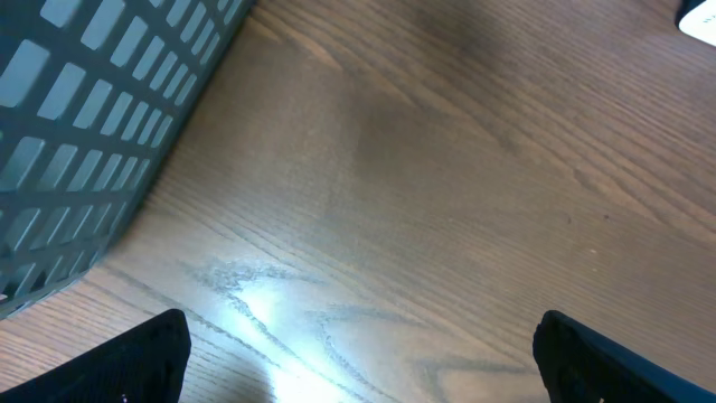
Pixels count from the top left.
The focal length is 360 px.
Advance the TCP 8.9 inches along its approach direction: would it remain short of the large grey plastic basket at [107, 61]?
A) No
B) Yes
A
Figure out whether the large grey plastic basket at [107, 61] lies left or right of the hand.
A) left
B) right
A
